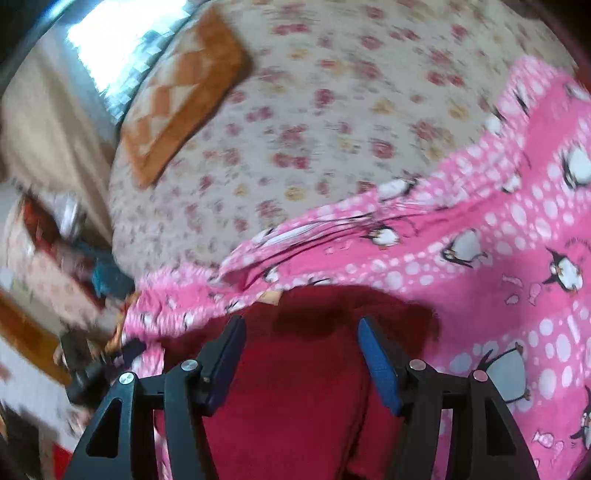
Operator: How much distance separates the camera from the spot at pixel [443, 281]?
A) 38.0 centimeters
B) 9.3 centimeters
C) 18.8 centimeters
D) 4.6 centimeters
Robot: C) 18.8 centimeters
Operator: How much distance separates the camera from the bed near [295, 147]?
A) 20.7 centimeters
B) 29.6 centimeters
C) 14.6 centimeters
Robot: B) 29.6 centimeters
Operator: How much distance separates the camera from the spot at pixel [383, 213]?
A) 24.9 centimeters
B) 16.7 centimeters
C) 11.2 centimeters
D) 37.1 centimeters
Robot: A) 24.9 centimeters
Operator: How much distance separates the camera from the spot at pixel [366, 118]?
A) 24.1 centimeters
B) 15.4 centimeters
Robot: A) 24.1 centimeters
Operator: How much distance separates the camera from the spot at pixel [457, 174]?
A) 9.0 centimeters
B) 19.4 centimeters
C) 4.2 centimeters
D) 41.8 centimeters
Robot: B) 19.4 centimeters
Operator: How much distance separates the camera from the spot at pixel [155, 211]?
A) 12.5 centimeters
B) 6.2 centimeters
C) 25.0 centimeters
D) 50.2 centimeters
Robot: D) 50.2 centimeters
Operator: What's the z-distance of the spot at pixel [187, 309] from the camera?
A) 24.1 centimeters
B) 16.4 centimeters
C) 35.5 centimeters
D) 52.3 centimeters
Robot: D) 52.3 centimeters
